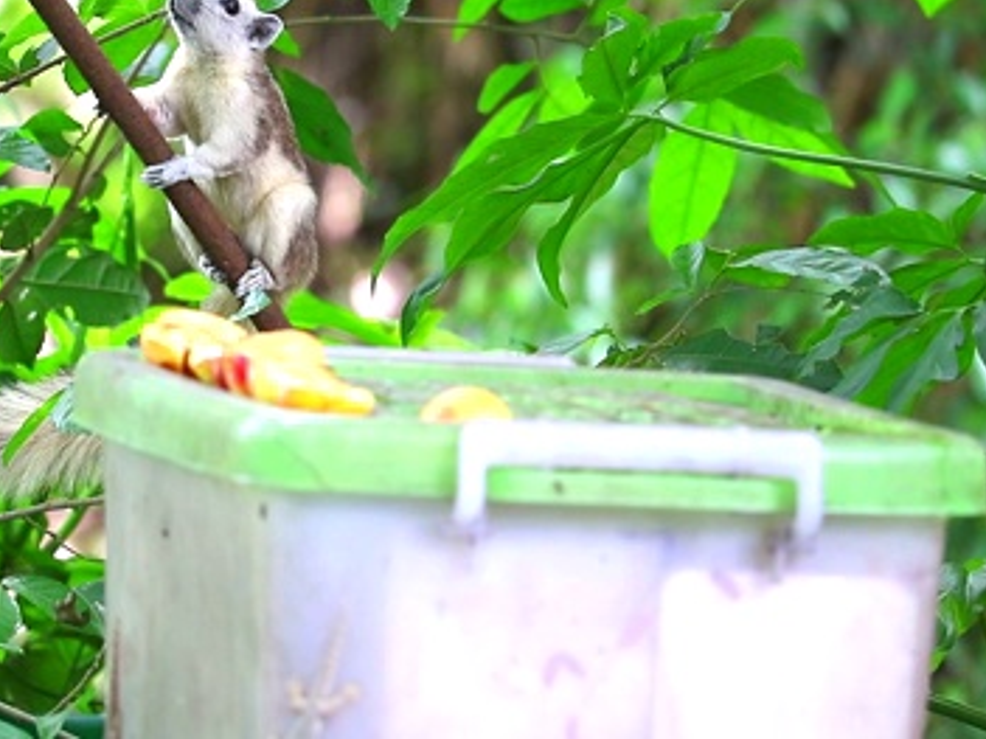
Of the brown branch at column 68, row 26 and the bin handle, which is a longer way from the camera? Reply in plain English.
The brown branch is further away.
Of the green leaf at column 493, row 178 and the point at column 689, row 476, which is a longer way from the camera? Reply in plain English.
The green leaf at column 493, row 178 is further away.
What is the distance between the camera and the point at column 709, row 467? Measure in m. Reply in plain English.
1.66 metres.
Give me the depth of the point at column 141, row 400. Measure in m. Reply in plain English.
1.80 metres or so.
